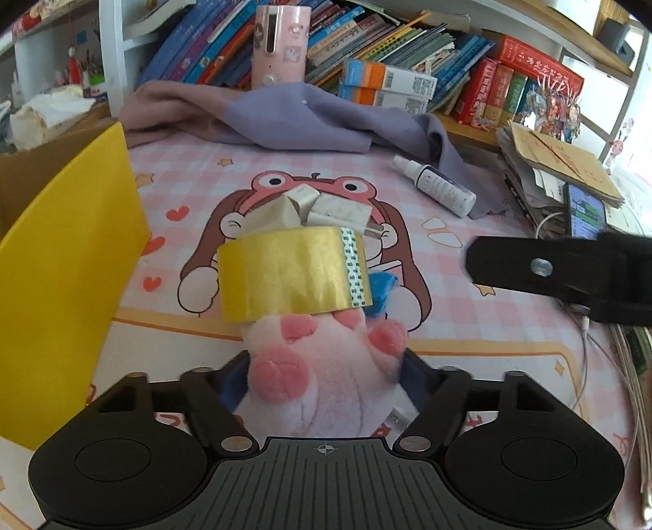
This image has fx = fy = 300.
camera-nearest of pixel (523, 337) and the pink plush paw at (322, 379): the pink plush paw at (322, 379)
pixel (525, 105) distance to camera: 0.38 m
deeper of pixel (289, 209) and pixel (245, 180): pixel (245, 180)
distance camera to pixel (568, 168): 0.29 m
